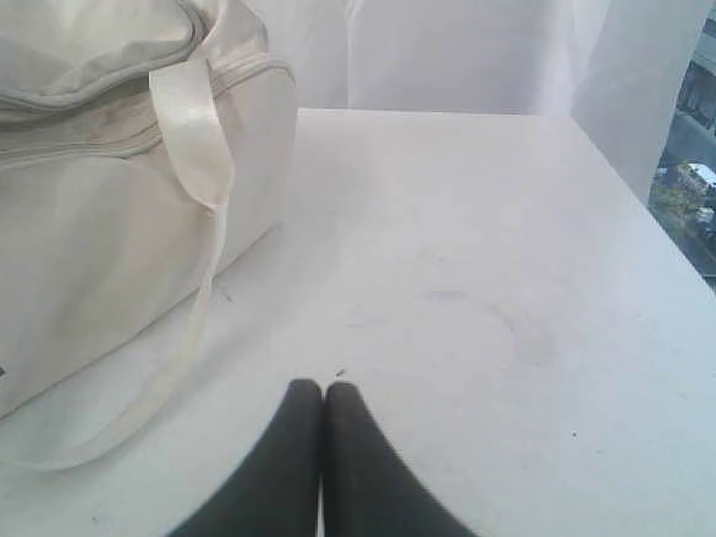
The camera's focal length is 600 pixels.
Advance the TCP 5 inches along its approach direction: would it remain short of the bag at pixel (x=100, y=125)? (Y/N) Y
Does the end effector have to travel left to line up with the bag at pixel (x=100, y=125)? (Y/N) Y
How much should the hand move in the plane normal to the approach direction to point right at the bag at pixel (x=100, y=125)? left: 4.3 inches / up: 1.3 inches
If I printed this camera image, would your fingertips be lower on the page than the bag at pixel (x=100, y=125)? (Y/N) Y
